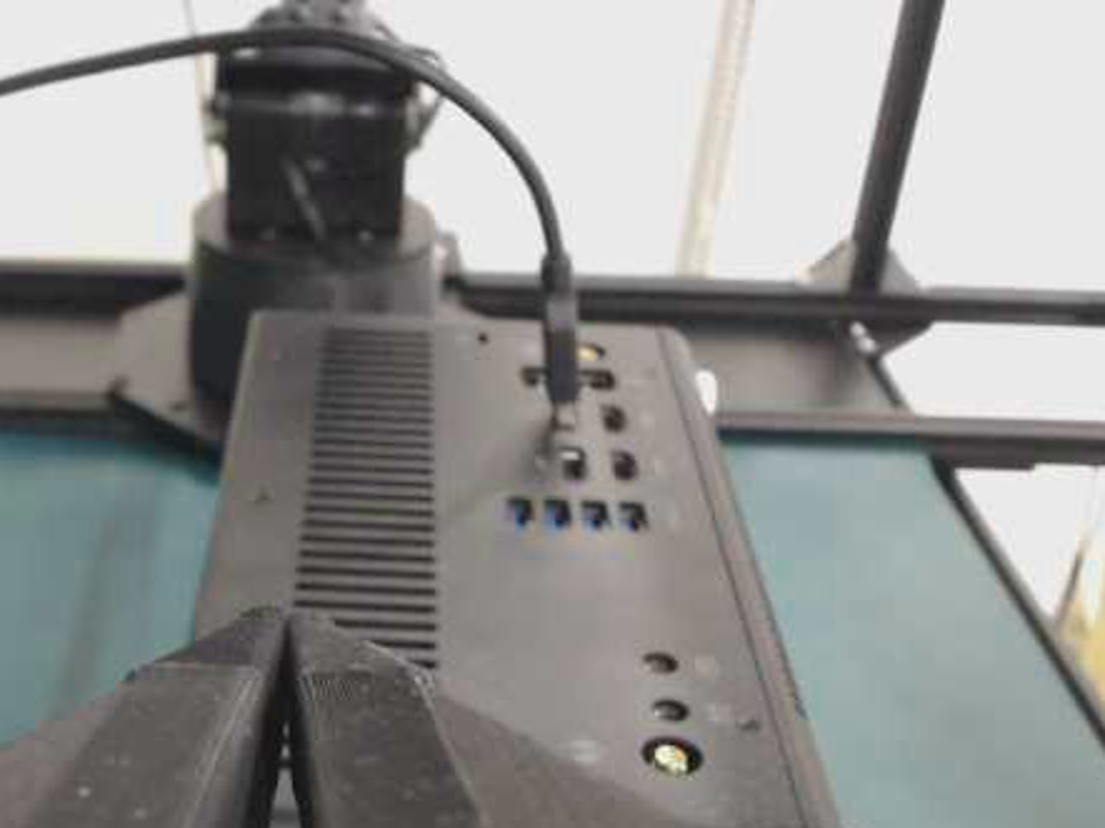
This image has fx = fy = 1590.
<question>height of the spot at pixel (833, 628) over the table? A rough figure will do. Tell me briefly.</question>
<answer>It's 0 cm up.</answer>
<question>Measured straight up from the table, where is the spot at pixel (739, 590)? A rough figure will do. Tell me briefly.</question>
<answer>Its height is 19 cm.</answer>
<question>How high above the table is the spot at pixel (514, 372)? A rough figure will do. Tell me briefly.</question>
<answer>Its height is 19 cm.</answer>
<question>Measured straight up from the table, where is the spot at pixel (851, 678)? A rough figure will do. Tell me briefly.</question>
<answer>It's 0 cm up.</answer>
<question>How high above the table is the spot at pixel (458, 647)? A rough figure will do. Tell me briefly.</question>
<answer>Its height is 19 cm.</answer>
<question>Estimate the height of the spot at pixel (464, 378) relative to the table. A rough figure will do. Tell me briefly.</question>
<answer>It's 19 cm up.</answer>
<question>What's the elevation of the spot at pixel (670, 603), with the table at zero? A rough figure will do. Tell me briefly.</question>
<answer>It's 19 cm up.</answer>
